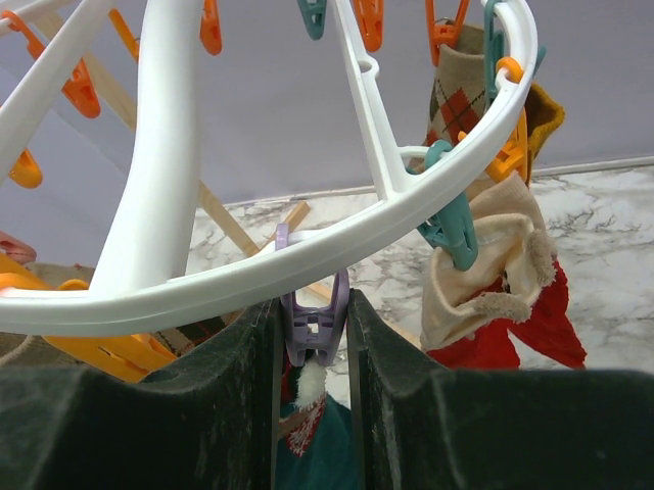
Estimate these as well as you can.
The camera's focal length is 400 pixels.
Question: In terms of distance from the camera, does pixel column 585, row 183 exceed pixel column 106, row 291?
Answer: Yes

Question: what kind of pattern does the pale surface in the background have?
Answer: grey marble-like veining

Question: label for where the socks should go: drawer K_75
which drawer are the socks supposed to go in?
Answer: drawer K_75

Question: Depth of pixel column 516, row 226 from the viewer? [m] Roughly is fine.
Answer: 0.20m

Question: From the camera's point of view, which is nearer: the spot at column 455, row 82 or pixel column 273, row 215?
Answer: The spot at column 455, row 82

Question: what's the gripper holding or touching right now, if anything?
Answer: it looks like it has a purple clip between its fingers.

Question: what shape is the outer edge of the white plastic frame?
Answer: curved, like part of a ring

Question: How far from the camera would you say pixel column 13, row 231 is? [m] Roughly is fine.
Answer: 0.65m

